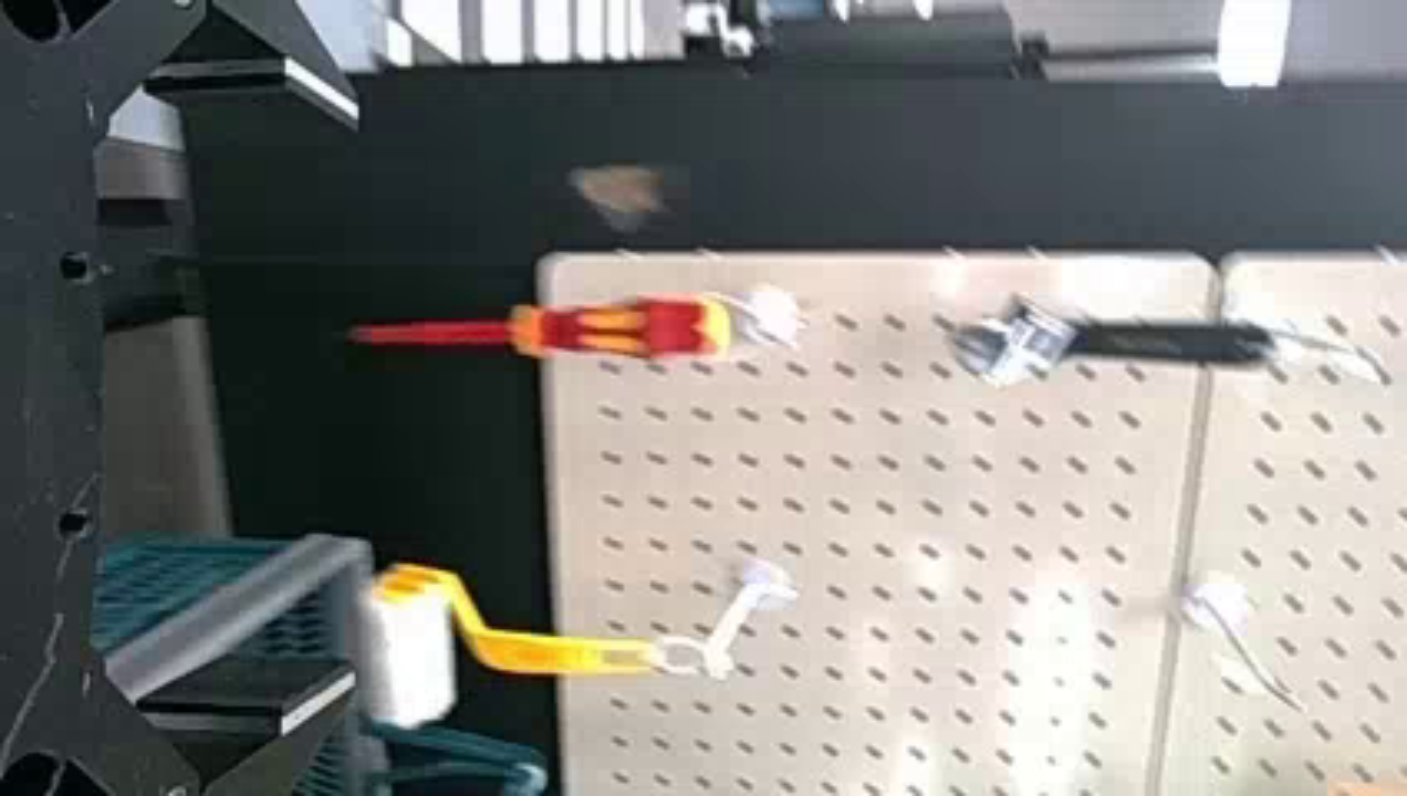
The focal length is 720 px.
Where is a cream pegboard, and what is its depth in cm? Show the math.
Pixel: (960, 505)
Endpoints: (555, 524), (1179, 524)
Size in the image = 1179 - 555 = 624 px
True size ≈ 39.4 cm
Distance = focal length * true size / size in the image = 720 * 39.4 / 624 = 45.5 cm
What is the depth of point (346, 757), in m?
0.465
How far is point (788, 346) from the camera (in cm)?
43.7
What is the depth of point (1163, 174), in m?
0.444
